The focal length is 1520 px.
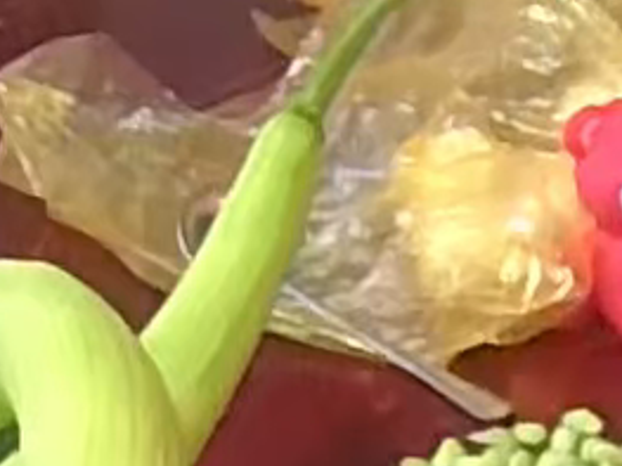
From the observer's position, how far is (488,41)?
696mm

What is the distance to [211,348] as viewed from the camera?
45.4 centimetres

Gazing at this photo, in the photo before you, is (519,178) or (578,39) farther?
(578,39)

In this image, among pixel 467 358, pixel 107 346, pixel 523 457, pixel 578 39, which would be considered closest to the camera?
pixel 107 346

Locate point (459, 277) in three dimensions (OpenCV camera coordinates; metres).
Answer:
(0.058, 0.017, 0.598)

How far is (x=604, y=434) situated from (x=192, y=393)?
18.8 centimetres

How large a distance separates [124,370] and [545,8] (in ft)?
1.219

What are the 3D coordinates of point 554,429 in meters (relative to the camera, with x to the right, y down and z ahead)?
(0.090, 0.073, 0.576)

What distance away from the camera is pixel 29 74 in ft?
2.528

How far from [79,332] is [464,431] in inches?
9.13

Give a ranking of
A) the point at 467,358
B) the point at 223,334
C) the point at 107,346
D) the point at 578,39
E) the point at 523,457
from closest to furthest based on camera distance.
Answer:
the point at 107,346, the point at 223,334, the point at 523,457, the point at 467,358, the point at 578,39

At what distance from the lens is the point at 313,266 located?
662mm

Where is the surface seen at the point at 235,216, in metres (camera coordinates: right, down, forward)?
(-0.023, -0.005, 0.470)

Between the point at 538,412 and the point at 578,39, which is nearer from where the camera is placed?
the point at 538,412

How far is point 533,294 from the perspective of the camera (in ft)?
1.922

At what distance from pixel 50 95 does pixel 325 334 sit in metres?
0.228

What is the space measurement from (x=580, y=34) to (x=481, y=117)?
0.058 m

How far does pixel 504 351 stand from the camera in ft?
2.043

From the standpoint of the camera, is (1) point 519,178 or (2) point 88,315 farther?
(1) point 519,178

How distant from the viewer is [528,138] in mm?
678

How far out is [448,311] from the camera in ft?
1.977

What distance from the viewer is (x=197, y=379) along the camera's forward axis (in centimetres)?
45.0
